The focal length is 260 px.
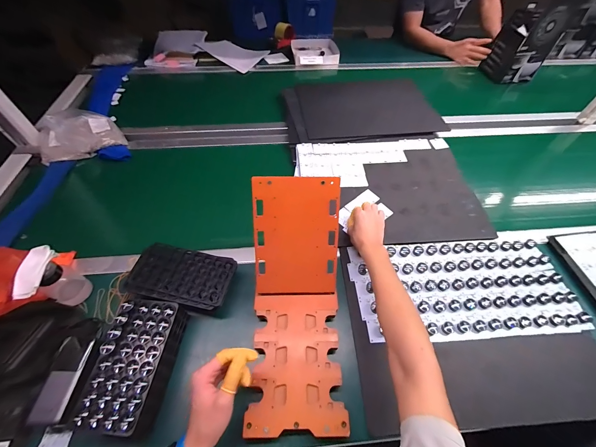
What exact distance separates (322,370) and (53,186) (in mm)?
877

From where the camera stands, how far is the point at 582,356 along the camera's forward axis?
482mm

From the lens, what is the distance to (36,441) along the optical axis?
16.03 inches

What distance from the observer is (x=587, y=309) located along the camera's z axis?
1.813ft

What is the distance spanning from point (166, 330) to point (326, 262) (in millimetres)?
314

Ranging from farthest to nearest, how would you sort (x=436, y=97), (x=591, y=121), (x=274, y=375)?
(x=436, y=97) → (x=591, y=121) → (x=274, y=375)

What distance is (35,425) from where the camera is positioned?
396mm

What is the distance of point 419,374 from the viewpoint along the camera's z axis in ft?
1.14

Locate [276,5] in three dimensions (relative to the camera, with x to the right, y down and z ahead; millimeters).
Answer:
(-159, -1587, 1935)

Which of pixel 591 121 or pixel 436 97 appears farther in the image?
pixel 436 97

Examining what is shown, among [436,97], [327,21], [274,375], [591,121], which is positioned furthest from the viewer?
[327,21]

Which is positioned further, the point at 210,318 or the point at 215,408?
the point at 210,318

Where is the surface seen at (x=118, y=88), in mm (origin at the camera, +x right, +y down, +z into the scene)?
(-710, -533, 1050)

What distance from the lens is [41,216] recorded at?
69.3 centimetres

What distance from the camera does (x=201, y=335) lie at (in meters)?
0.53

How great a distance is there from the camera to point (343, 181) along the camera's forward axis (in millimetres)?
754

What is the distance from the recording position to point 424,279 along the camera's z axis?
0.60 meters

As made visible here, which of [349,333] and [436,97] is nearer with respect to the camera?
[349,333]

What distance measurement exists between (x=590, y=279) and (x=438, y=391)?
0.55m

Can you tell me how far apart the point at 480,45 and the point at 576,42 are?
1.456 feet

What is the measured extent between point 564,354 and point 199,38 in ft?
5.43

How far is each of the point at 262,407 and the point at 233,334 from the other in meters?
0.17

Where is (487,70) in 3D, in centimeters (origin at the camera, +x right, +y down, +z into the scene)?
(82.7, -66.5, 114.9)
